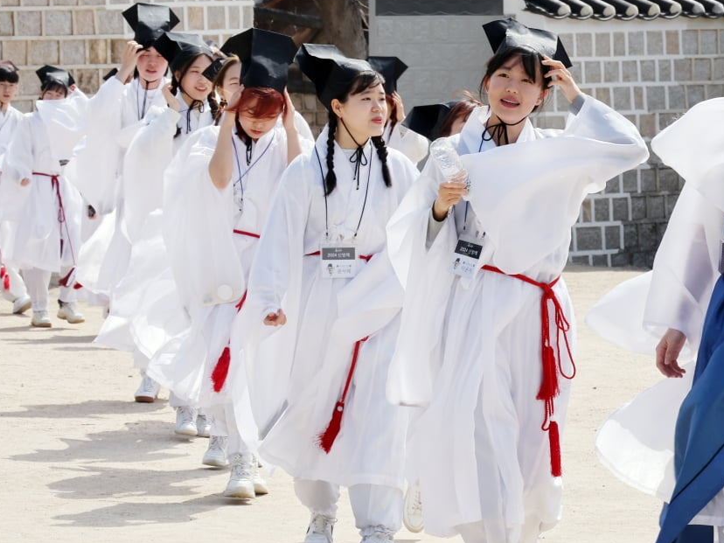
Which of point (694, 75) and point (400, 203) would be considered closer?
point (400, 203)

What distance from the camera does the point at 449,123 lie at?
36.4ft

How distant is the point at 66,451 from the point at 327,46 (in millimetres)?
3791

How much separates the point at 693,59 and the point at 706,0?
642 millimetres

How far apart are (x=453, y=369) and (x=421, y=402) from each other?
15 centimetres

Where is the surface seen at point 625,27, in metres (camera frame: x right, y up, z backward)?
(2.73, 2.52, -29.01)

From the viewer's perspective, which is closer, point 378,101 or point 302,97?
point 378,101

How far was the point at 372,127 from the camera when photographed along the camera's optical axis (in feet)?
31.6

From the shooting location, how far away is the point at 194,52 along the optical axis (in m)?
13.3

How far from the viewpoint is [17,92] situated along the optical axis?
2446 cm

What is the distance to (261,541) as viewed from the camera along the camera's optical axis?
32.9 feet

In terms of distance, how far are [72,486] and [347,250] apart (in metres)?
2.64

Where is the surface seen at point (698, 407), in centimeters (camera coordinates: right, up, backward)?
(84, -34, -703)

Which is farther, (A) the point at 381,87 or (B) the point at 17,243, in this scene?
(B) the point at 17,243

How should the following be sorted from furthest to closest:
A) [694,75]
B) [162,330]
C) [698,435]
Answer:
[694,75] > [162,330] > [698,435]

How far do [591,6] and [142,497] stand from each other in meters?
17.6

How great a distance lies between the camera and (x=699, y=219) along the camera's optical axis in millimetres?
7444

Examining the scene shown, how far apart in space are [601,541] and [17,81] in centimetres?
1337

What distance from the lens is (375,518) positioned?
30.7ft

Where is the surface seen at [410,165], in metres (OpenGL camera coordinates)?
(0.17, 0.37, -9.89)

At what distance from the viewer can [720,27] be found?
98.2ft

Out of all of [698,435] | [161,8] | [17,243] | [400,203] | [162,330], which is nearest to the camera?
[698,435]

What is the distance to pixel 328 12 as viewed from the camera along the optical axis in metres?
29.5
